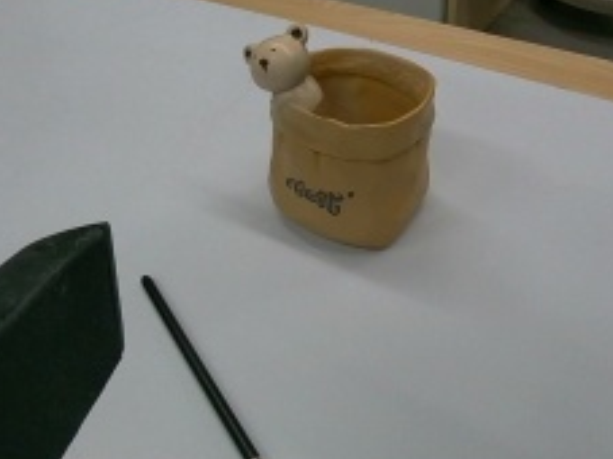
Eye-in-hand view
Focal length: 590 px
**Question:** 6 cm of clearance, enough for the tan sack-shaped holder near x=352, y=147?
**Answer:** no

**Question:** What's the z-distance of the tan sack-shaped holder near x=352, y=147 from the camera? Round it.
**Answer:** approx. 10 in

